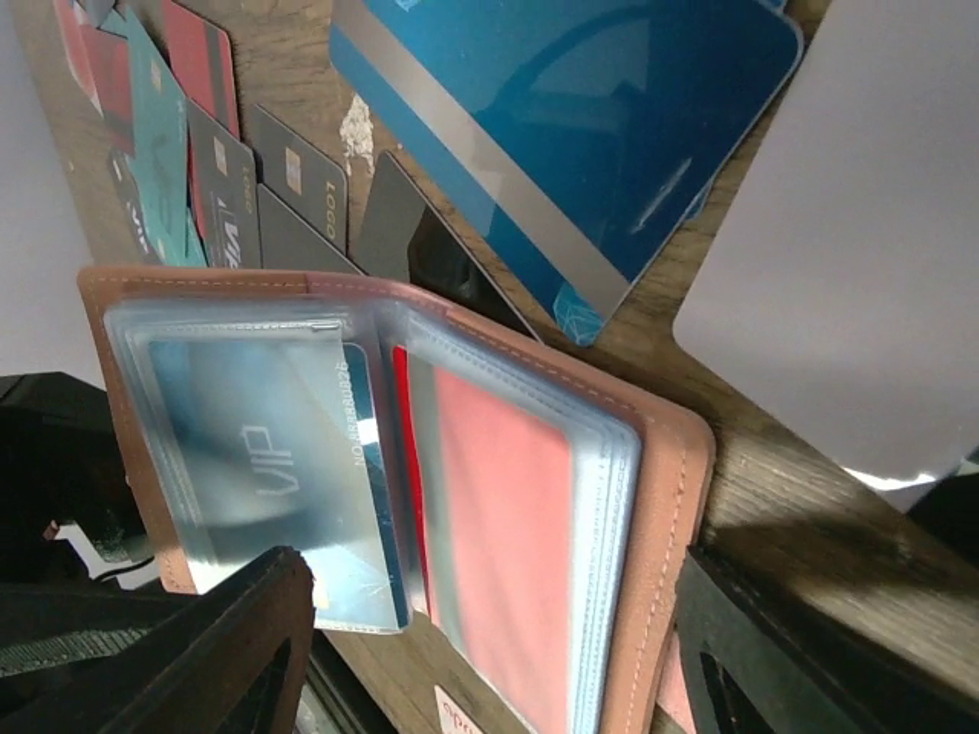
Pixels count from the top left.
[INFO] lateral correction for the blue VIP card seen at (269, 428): 5 cm to the left
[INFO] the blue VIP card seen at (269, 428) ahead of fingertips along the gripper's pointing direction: 5 cm
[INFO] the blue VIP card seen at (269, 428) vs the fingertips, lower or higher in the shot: higher
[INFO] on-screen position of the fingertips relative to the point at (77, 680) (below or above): above
